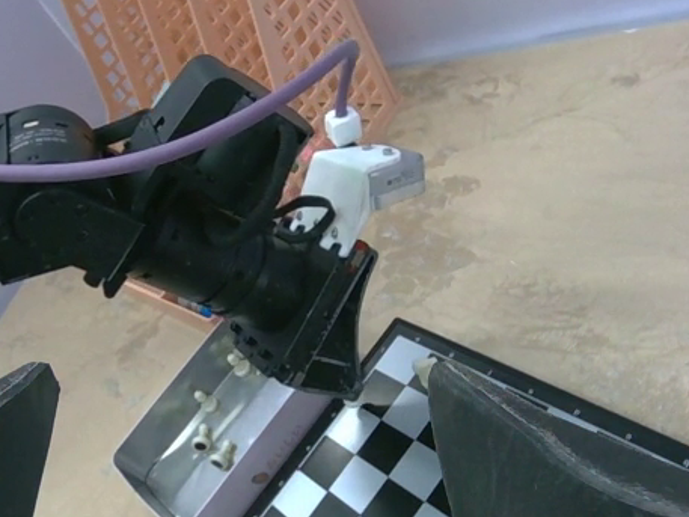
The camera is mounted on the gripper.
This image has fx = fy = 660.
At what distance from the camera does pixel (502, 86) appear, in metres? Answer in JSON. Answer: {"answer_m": 0.678}
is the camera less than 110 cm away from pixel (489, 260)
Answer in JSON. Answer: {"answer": true}
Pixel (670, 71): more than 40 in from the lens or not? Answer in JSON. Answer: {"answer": false}
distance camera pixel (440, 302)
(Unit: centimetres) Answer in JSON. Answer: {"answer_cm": 54.2}
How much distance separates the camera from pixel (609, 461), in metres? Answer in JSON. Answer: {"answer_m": 0.092}
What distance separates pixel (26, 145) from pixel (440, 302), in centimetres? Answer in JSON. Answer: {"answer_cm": 35.0}
